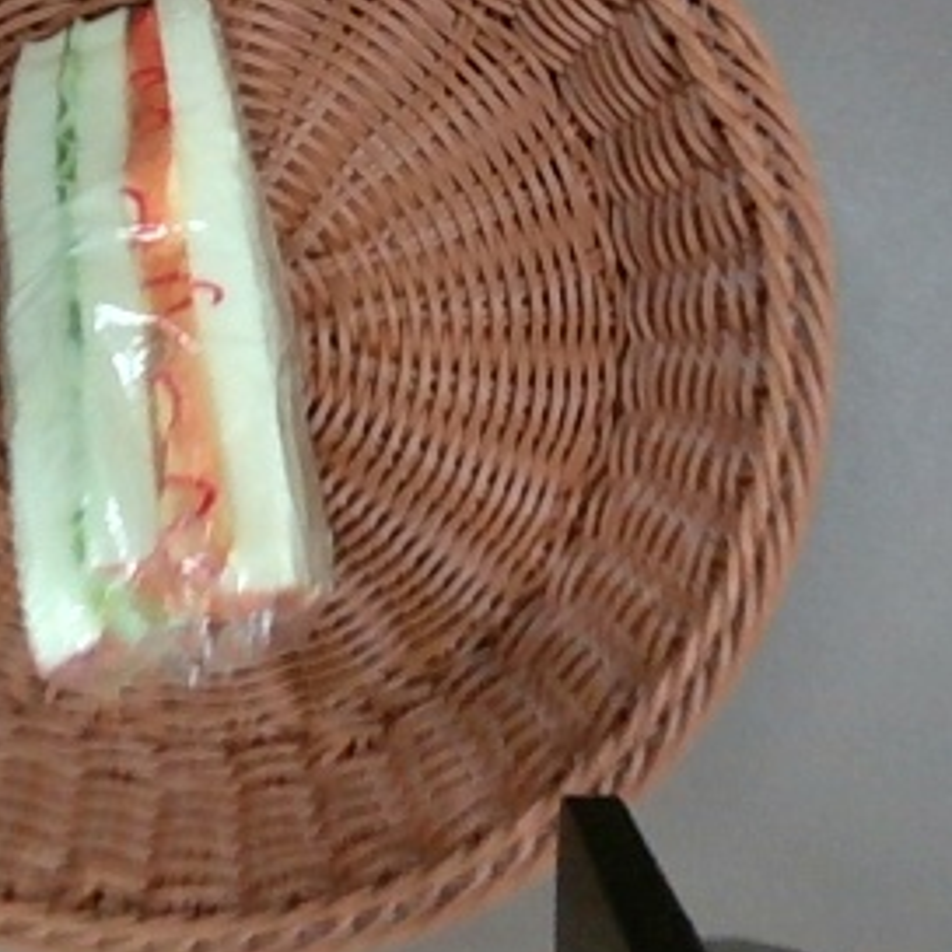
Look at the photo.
Query: Would a sleeve tailored to the basket @ (579, 309) be too loose on the sandwich?
Result: yes
Query: With the sandwich in the right hand and the basket @ (579, 309) in the left, each pinched across its width, which hand has the larger gap between its fingers, right arm or left arm?
Result: left arm
